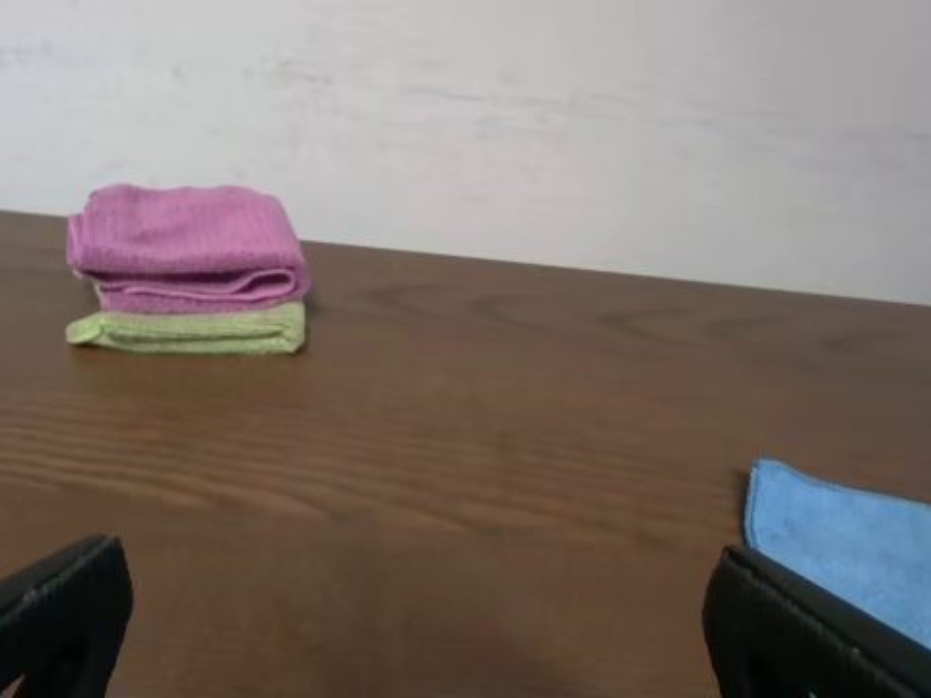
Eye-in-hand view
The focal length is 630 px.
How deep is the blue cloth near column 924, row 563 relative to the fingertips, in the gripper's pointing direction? I'd say 18.0 cm.
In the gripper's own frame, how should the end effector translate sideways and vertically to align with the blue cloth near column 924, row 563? Shift 27.4 cm to the right and 17.7 cm down.
